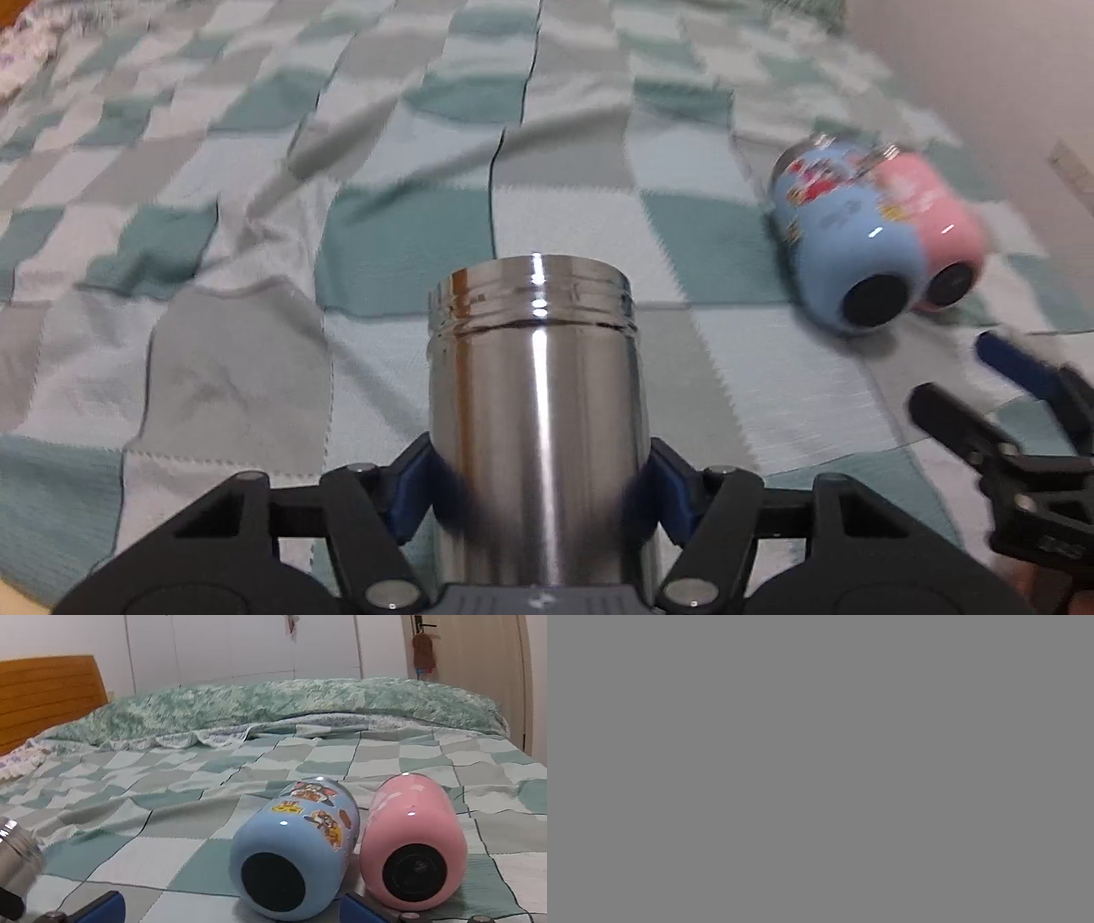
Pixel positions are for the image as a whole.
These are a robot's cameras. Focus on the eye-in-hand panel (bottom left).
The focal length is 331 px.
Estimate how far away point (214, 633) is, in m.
2.100
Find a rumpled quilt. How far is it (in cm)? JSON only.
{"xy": [277, 705], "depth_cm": 97.0}
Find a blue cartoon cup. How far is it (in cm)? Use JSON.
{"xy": [294, 851], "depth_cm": 20.2}
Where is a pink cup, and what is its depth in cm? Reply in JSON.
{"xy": [412, 842], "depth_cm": 19.4}
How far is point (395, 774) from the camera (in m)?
0.531
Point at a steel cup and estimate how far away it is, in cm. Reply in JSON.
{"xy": [4, 858], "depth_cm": 19.5}
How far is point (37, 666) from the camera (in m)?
1.547
